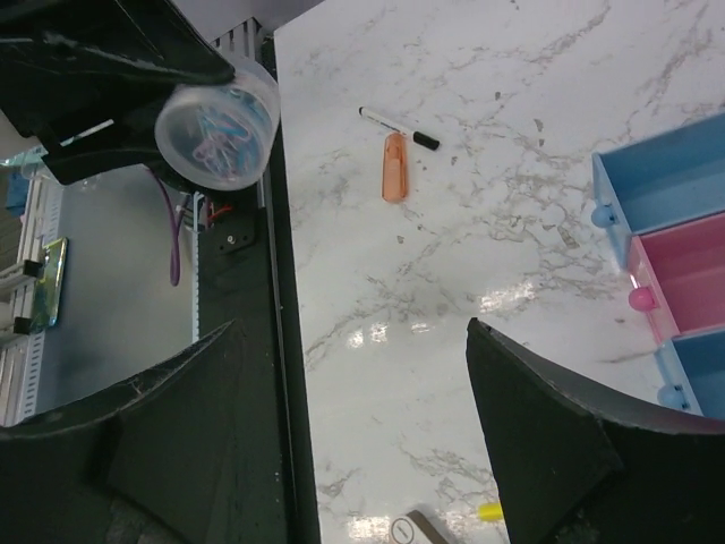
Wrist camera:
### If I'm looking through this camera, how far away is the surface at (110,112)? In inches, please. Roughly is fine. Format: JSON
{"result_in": 11}

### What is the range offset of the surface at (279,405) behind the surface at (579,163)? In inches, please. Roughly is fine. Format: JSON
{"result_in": 3}

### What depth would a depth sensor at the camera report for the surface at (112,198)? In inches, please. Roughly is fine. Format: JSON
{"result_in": 30}

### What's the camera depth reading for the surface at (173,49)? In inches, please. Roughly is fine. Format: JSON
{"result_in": 9}

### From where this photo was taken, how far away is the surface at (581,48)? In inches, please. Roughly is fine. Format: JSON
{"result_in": 18}

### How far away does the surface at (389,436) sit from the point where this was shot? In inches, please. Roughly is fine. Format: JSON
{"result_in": 17}

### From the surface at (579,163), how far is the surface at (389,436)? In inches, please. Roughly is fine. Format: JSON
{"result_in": 13}

